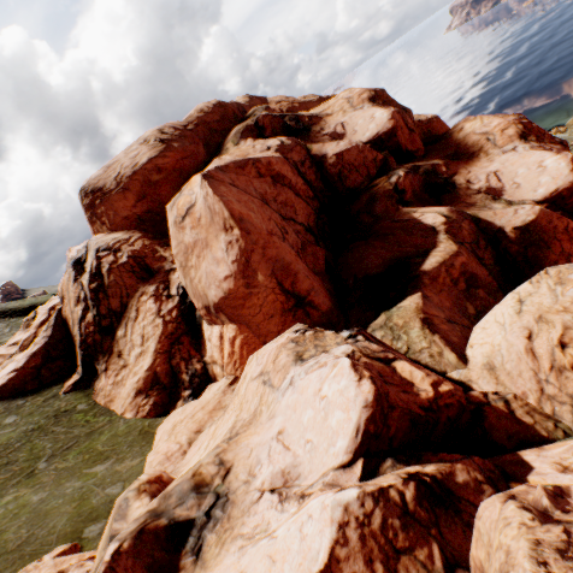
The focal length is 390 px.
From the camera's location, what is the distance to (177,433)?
21.1 m

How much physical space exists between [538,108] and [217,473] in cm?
8571

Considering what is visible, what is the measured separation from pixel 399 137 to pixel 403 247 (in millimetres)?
16087

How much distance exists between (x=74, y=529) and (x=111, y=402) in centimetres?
1292

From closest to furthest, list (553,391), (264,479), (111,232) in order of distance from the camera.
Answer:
(264,479) → (553,391) → (111,232)

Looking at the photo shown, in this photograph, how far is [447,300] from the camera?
20.7m

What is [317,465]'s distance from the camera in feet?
36.3

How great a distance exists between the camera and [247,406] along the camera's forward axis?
16.2 m

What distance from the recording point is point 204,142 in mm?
39304

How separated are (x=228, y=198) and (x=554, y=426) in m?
19.2

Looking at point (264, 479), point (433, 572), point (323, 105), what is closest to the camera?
point (433, 572)

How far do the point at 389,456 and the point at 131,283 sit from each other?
1062 inches

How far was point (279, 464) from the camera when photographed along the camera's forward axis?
11.8 meters

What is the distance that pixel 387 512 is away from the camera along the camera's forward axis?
837 centimetres

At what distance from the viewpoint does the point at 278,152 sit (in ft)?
107

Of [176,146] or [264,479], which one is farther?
[176,146]

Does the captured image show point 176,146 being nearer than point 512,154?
No

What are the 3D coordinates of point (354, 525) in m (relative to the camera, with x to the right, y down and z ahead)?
(1.45, 5.06, 8.21)

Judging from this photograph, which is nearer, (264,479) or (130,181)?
(264,479)

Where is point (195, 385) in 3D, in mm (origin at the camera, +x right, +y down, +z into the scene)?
(-6426, 7015, 27755)

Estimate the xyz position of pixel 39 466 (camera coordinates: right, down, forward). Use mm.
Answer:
(-15390, 11180, 24757)

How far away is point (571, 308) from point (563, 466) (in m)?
6.09

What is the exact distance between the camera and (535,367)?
13.4 m
